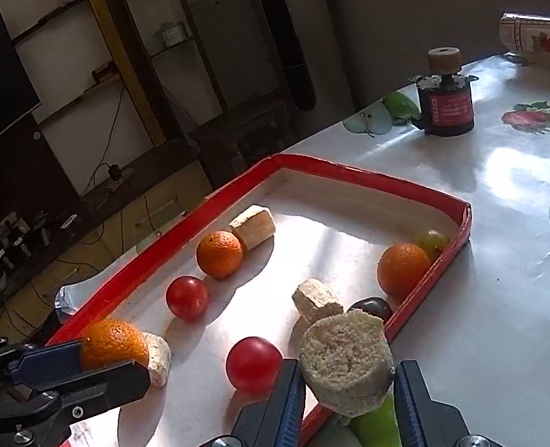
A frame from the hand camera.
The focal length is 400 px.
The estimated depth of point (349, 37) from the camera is 1.98 m.
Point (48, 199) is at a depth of 1.88 m.
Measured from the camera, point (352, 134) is 0.42 m away.
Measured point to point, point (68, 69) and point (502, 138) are 2.02 m apart.
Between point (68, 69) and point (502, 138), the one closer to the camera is point (502, 138).
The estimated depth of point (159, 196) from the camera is 1.76 m.
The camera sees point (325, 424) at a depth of 0.19 m.
